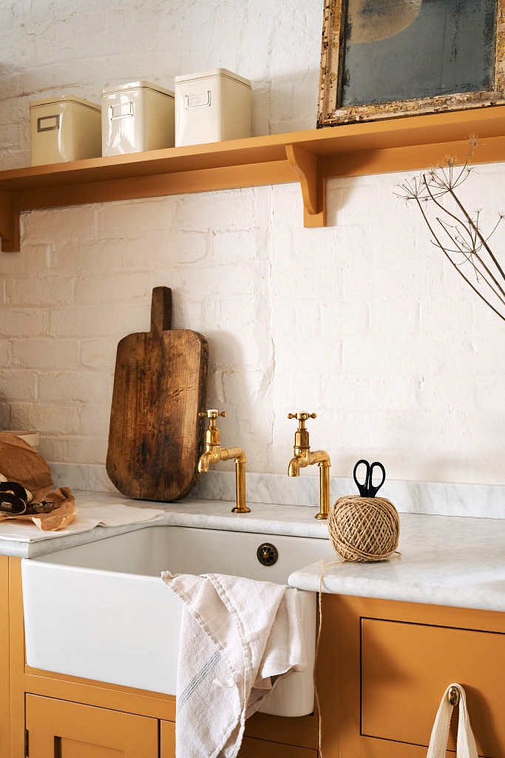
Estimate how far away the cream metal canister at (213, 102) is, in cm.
193.2
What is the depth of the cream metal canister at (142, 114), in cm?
203.5
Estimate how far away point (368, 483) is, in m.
1.479
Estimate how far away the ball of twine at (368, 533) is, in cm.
135.8
